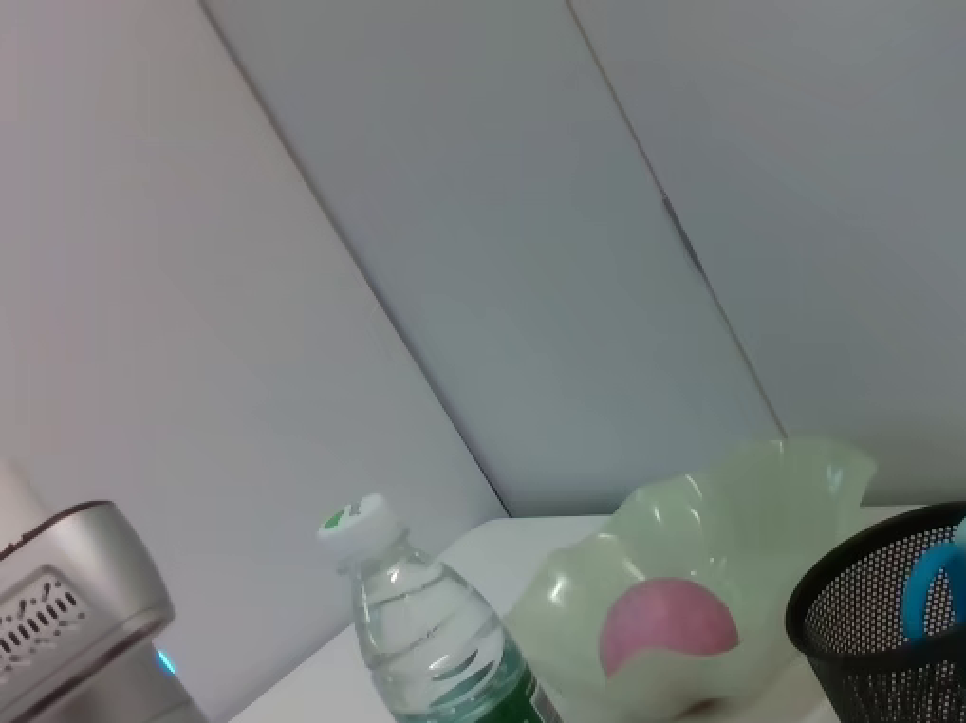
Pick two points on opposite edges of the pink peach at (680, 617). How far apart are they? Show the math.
Physical span ≈ 6.2 cm
Opposite edges: (601, 635), (727, 608)
Span in the image = √((727 − 601)² + (635 − 608)²) = 129 px
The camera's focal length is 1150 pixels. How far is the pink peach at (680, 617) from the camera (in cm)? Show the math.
Depth = focal length × physical span / span in the image = 1150 × 6.2 / 129 = 55.3 cm
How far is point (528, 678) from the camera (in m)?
0.494
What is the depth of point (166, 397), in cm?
86.2
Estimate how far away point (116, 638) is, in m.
0.359
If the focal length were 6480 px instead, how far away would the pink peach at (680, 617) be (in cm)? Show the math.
Depth = focal length × physical span / span in the image = 6480 × 6.2 / 129 = 311.4 cm
